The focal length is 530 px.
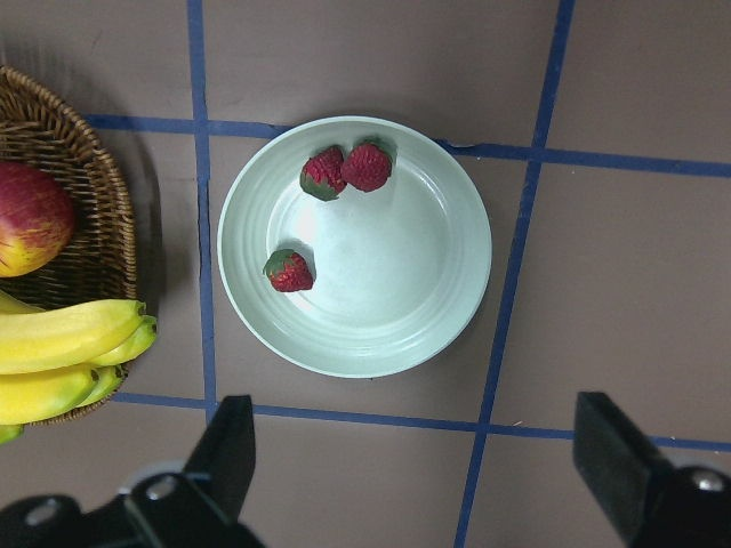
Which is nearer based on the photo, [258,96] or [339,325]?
[258,96]

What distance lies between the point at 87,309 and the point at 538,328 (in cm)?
32.5

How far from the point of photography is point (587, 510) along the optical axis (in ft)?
1.640

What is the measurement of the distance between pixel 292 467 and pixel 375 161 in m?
0.298

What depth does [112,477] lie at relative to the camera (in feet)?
1.639

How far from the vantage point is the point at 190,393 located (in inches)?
18.13

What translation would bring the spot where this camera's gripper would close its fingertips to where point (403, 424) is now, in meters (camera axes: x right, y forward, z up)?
(0.014, 0.308, -0.094)

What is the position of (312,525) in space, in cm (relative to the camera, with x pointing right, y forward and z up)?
(-6.0, 51.5, -24.5)

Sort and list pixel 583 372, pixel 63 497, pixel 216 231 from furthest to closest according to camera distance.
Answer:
pixel 583 372 > pixel 216 231 > pixel 63 497

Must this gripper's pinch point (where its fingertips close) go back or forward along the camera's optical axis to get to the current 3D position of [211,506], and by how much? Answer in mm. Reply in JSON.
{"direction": "back", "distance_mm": 61}

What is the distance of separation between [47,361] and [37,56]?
0.673 feet

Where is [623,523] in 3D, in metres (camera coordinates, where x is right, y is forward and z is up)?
(0.053, 0.114, -0.054)

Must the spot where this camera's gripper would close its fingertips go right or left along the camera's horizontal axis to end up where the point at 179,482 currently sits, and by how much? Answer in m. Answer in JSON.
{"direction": "left", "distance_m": 0.048}

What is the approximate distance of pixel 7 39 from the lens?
1.168ft

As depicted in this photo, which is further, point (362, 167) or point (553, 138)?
point (553, 138)

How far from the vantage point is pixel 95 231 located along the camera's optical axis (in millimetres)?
396

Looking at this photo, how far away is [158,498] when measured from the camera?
95 millimetres

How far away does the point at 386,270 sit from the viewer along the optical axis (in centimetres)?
40.6

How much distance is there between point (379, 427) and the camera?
469 millimetres

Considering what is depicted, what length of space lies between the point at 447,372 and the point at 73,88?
350 mm

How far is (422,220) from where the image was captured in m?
0.390

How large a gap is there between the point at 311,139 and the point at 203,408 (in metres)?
0.257

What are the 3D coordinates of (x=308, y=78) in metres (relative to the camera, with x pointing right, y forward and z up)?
(-0.044, 0.361, 0.131)

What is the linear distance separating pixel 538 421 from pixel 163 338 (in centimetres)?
32.5

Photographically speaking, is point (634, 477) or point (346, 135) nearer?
point (634, 477)

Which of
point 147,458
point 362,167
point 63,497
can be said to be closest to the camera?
point 63,497

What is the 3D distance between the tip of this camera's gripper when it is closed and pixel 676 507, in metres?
0.080
